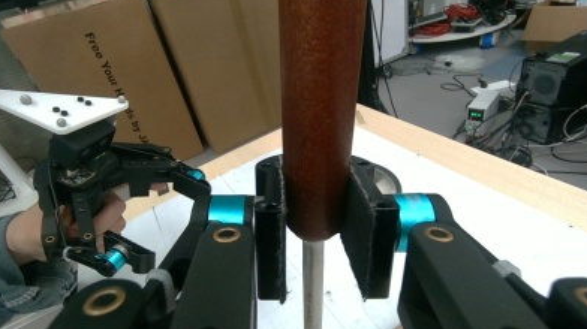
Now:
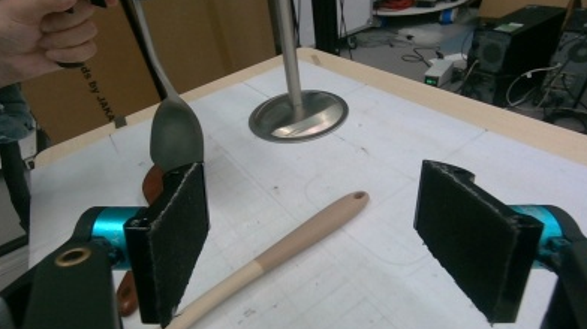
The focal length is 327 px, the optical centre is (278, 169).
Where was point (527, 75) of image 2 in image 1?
out of view
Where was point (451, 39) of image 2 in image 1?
[494, 64]
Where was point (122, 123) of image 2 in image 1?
[164, 189]
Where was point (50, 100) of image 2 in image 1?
hidden
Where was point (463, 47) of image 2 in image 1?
[511, 76]
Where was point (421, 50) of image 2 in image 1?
[461, 77]
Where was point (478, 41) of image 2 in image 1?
[528, 72]
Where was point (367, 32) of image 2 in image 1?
[403, 59]
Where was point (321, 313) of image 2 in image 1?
out of view
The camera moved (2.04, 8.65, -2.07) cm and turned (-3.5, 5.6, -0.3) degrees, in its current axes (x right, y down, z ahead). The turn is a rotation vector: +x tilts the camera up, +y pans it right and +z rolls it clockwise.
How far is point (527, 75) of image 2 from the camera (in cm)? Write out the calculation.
Same point in image 1: out of view, so can't triangulate
Depth: about 136.5 cm
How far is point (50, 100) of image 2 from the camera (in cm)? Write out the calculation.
Same point in image 1: hidden, so can't triangulate
Depth: about 160.8 cm
